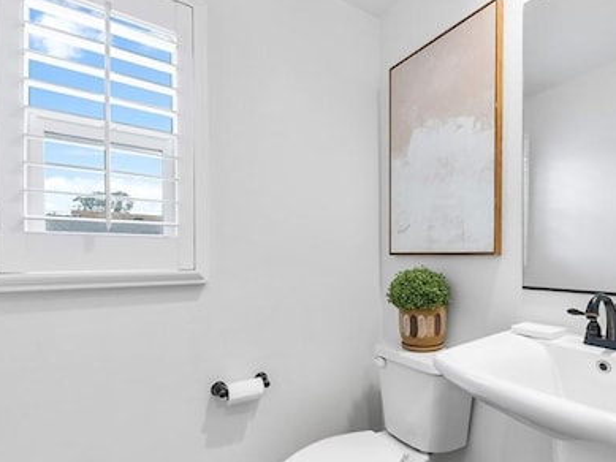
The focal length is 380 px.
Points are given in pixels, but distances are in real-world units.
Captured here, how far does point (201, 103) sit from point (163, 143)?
0.20 m

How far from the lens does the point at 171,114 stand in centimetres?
143

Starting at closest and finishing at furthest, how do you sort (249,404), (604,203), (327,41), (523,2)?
1. (604,203)
2. (523,2)
3. (249,404)
4. (327,41)

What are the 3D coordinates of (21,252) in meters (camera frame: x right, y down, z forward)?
(-0.77, 0.07, 1.24)

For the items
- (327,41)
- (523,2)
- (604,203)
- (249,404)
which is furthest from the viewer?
(327,41)

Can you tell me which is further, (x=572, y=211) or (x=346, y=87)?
(x=346, y=87)

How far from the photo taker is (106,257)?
4.36 feet

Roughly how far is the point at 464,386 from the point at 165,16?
1.51m

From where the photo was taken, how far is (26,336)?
4.10ft

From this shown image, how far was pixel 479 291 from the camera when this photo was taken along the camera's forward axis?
4.23 feet

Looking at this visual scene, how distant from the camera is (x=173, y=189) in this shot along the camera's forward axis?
1437mm

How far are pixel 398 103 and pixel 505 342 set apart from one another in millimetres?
1190

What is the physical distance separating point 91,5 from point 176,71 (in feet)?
0.88

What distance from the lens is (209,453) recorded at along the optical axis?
1.42 m

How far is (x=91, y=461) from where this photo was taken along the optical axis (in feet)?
4.24

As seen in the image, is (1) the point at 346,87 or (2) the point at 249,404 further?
(1) the point at 346,87

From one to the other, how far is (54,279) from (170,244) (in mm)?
317

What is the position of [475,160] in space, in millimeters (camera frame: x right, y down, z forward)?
(625, -258, 1297)

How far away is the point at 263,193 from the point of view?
1.59 m

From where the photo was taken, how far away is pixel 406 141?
1.65 metres

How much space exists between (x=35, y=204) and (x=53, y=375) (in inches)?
19.8

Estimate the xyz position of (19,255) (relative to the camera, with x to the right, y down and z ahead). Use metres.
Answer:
(-0.77, 0.08, 1.24)

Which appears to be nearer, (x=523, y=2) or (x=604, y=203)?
(x=604, y=203)
